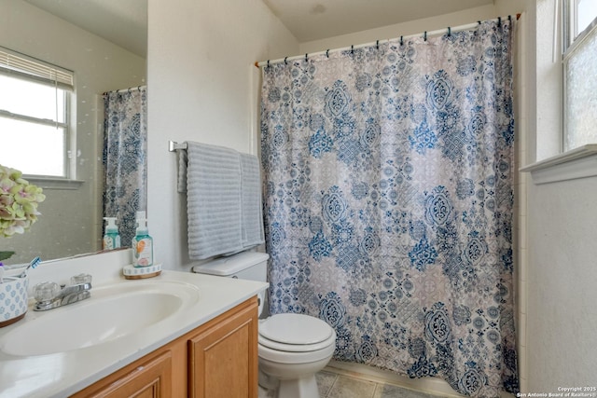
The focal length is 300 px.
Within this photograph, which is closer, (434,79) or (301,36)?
(434,79)

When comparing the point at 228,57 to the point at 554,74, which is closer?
the point at 554,74

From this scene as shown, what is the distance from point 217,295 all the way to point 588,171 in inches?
44.5

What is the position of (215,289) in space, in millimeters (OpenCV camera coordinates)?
(-277, 303, 999)

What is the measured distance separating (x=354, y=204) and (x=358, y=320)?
707 mm

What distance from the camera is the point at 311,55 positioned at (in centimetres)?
191

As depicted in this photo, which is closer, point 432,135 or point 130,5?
point 130,5

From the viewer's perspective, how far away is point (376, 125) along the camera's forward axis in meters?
1.78

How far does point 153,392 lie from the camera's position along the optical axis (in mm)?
652

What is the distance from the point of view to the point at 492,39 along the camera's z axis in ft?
5.02

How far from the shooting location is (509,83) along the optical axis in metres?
1.53

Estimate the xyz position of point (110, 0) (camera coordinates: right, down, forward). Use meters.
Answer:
(-0.70, -0.74, 1.12)

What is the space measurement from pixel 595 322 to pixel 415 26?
7.29 feet

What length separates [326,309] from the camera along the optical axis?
189 cm

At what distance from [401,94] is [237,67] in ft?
3.30

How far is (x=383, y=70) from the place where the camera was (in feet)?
5.73

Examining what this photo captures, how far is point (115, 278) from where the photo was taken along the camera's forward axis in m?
1.11

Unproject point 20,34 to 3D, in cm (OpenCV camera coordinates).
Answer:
(-81, -48, 87)

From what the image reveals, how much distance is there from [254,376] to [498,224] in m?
1.39

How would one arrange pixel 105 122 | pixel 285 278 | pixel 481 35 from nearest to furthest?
pixel 105 122
pixel 481 35
pixel 285 278

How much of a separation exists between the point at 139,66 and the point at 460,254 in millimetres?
1758

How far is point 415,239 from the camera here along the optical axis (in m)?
1.69

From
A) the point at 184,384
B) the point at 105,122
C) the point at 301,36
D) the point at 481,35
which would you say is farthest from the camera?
the point at 301,36
